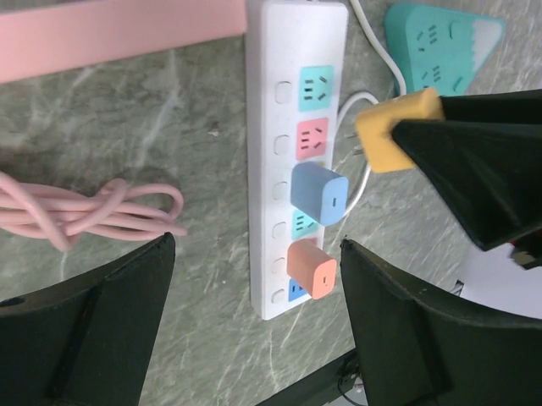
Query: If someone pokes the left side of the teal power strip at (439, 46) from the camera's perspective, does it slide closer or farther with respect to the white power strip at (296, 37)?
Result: Farther
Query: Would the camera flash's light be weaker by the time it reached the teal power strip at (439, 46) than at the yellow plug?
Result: Yes
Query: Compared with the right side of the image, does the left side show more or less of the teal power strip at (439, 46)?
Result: Less
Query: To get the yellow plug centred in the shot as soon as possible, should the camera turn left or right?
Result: Right
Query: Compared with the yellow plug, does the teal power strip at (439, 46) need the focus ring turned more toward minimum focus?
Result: No
